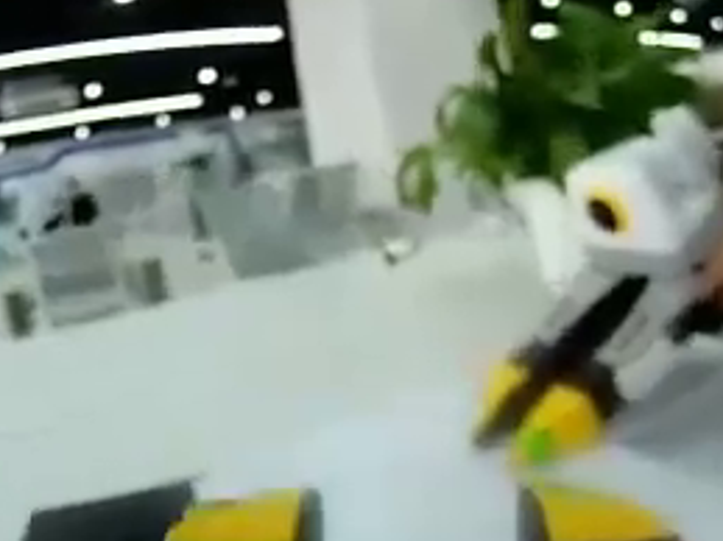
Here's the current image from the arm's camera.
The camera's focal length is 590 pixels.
Operator: More than 10000 mm between the camera and pixel (6,101)?
Robot: no
Operator: More than 600 mm between the camera and pixel (710,227)?
Robot: no
Operator: More than 300 mm between the camera and pixel (40,455)?
Robot: yes
